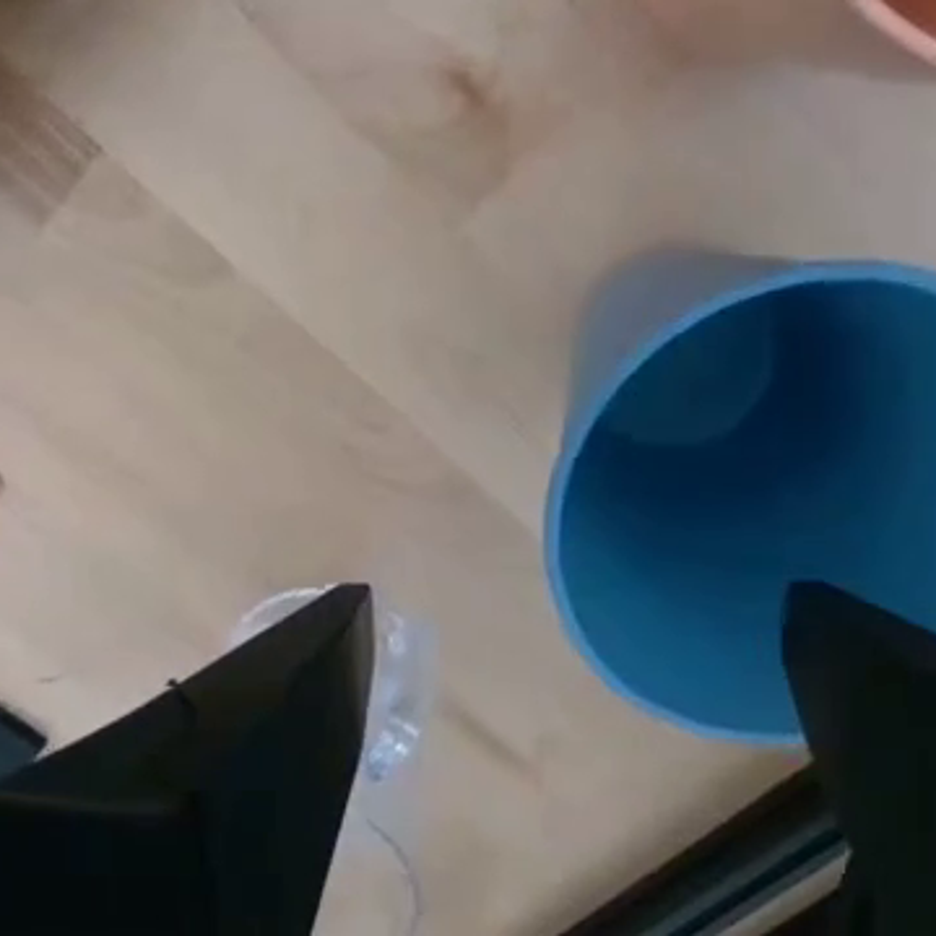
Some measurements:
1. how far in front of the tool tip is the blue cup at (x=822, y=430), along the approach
9.6 cm from the fingertips.
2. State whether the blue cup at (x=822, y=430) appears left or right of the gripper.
Right for the blue cup at (x=822, y=430).
